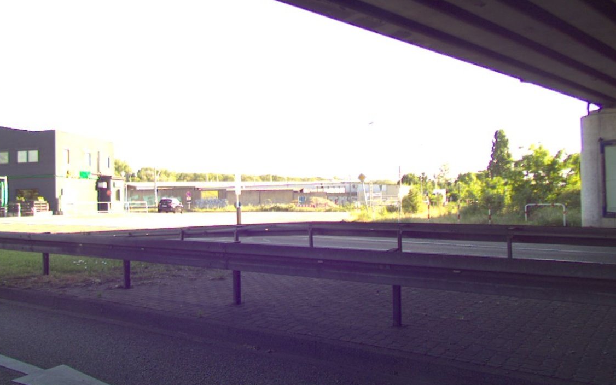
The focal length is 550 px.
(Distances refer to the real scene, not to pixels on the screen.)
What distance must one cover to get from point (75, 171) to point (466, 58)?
41.7 metres

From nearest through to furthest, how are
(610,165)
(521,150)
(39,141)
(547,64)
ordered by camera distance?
(547,64)
(610,165)
(39,141)
(521,150)

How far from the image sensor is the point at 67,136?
46.8 meters

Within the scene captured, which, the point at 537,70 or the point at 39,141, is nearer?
the point at 537,70

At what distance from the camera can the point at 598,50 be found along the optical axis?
15.2m

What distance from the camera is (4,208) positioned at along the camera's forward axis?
41917mm

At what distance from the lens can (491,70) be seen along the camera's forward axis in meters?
16.6

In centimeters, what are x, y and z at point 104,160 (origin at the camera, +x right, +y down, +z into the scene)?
(-2124, -325, 5437)

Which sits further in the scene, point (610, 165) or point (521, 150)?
point (521, 150)

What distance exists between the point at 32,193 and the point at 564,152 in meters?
51.0

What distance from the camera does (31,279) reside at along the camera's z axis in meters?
8.24

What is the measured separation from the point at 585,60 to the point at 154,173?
6653cm

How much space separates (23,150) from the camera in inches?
1788

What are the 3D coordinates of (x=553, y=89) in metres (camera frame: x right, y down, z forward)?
(8.27, -3.42, 20.11)

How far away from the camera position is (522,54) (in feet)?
49.6

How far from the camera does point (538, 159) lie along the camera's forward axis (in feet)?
172

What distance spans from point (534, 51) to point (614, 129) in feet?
32.7

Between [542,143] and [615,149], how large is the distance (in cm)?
3018

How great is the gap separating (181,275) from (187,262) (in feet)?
8.25

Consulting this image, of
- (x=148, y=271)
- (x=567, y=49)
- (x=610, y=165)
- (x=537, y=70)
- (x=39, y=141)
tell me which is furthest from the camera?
(x=39, y=141)

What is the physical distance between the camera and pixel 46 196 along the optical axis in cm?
4497

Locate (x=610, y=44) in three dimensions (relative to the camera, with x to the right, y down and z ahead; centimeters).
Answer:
(725, -352, 1449)

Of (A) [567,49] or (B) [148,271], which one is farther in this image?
(A) [567,49]
